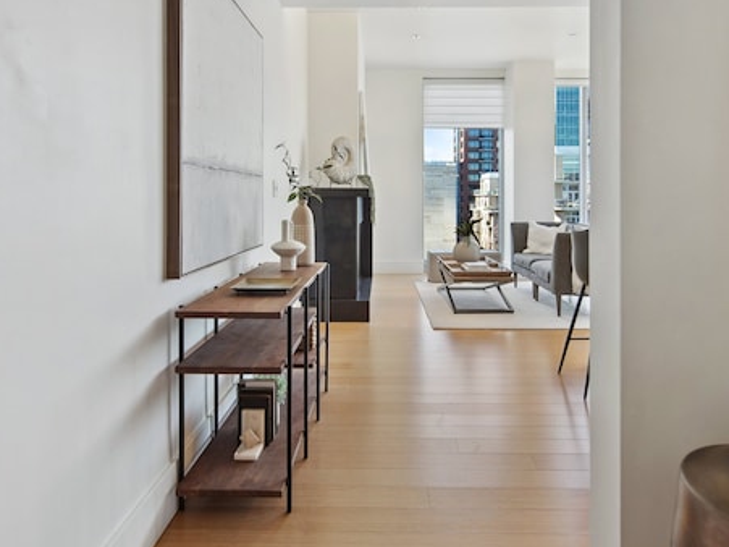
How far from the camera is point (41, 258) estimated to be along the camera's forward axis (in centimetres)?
131

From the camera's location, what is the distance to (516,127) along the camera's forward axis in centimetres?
930

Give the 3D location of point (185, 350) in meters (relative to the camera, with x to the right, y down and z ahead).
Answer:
(-0.65, 0.28, 2.32)

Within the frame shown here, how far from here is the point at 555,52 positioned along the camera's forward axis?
8.82 metres

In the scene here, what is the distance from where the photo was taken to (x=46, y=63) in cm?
133

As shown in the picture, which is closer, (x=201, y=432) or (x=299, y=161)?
(x=201, y=432)

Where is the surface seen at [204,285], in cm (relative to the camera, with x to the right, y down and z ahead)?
(-65, 5, 260)

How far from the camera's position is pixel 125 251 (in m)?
1.76

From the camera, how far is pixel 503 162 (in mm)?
9938

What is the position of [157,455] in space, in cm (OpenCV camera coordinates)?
(-65, 57, 203)

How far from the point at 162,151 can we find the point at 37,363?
0.94 metres

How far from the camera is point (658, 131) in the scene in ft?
3.91

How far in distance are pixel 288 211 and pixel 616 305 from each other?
3.78m

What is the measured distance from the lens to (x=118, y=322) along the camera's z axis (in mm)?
1720

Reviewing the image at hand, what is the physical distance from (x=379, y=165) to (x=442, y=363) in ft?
19.7

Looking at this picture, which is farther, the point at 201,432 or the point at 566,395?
the point at 566,395

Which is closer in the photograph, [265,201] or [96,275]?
[96,275]

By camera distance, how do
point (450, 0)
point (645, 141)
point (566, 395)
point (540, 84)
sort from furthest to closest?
point (540, 84), point (450, 0), point (566, 395), point (645, 141)

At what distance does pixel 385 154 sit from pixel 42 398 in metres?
8.81

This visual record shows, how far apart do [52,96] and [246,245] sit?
1.87m

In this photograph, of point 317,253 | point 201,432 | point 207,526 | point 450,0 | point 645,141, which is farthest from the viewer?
point 317,253

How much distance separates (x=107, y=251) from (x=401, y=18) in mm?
6289

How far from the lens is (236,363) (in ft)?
6.85
